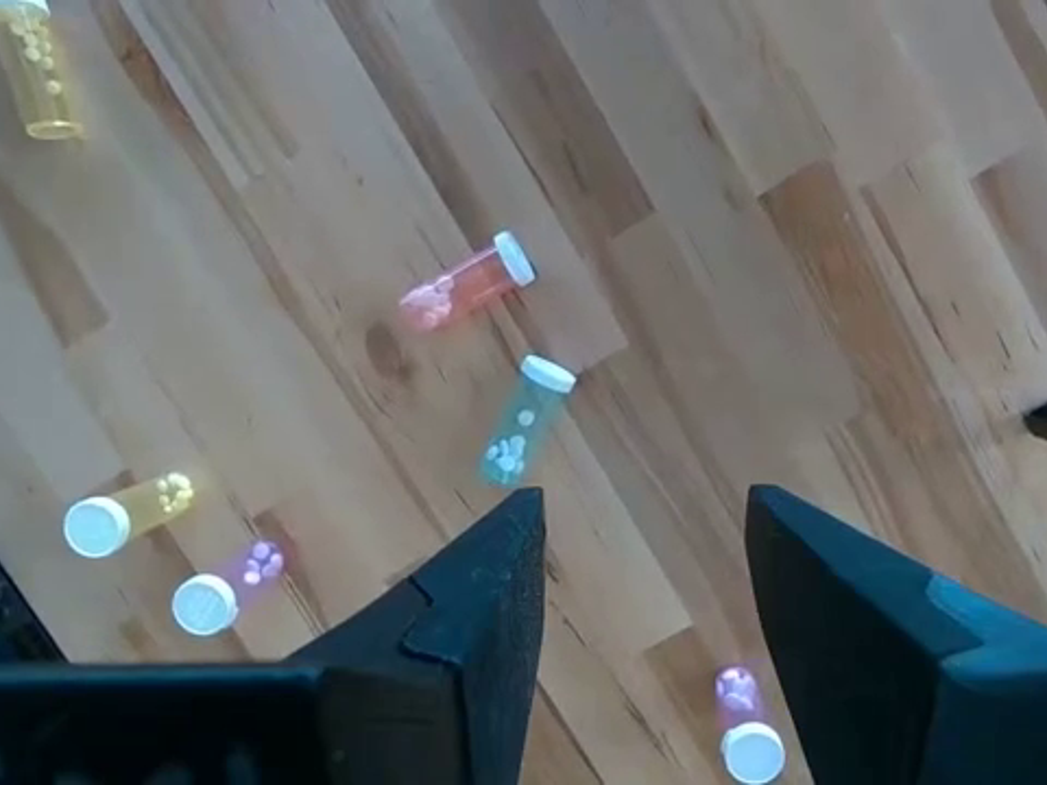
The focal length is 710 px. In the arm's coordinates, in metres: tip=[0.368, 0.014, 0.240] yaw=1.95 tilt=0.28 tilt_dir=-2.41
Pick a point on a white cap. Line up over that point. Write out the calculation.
White cap: at (99, 515)
Going straight down, the gripper lands at: (660, 383)
Gap right in the image ≈ -0.249 m
Gap up in the image ≈ -0.057 m
Image right, in the arm's axes = (cos(yaw), sin(yaw)) = (cos(1.95), sin(1.95)) = (-0.370, 0.929)
Image up, in the arm's axes = (-sin(yaw), cos(yaw)) = (-0.929, -0.370)
Move = gap right * image right + gap up * image up = -0.249 * (-0.370, 0.929) + (-0.057) * (-0.929, -0.370) = (0.145, -0.210) m
New position = tip + move = (0.368, 0.014) + (0.145, -0.210) = (0.513, -0.196) m
Distance to move = sqrt(0.145^2 + (-0.210)^2) = 0.255 m
Lined up already (within 0.02 m)? 0.255 >= 0.02, so no
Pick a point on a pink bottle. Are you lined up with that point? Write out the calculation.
Pink bottle: at (496, 271)
Going straight down, the gripper lands at: (660, 383)
Gap right in the image ≈ -0.081 m
Gap up in the image ≈ 0.055 m
Image right, in the arm's axes = (cos(yaw), sin(yaw)) = (cos(1.95), sin(1.95)) = (-0.370, 0.929)
Image up, in the arm's axes = (-sin(yaw), cos(yaw)) = (-0.929, -0.370)
Move = gap right * image right + gap up * image up = -0.081 * (-0.370, 0.929) + 0.055 * (-0.929, -0.370) = (-0.021, -0.096) m
New position = tip + move = (0.368, 0.014) + (-0.021, -0.096) = (0.347, -0.082) m
Distance to move = sqrt((-0.021)^2 + (-0.096)^2) = 0.098 m
Lined up (within 0.02 m)? 0.098 >= 0.02, so no
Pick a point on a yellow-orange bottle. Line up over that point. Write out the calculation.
Yellow-orange bottle: at (44, 101)
Going straight down, the gripper lands at: (660, 383)
Gap right in the image ≈ -0.306 m
Gap up in the image ≈ 0.138 m
Image right, in the arm's axes = (cos(yaw), sin(yaw)) = (cos(1.95), sin(1.95)) = (-0.370, 0.929)
Image up, in the arm's axes = (-sin(yaw), cos(yaw)) = (-0.929, -0.370)
Move = gap right * image right + gap up * image up = -0.306 * (-0.370, 0.929) + 0.138 * (-0.929, -0.370) = (-0.015, -0.335) m
New position = tip + move = (0.368, 0.014) + (-0.015, -0.335) = (0.353, -0.321) m
Distance to move = sqrt((-0.015)^2 + (-0.335)^2) = 0.335 m
Lined up already (within 0.02 m)? 0.335 >= 0.02, so no
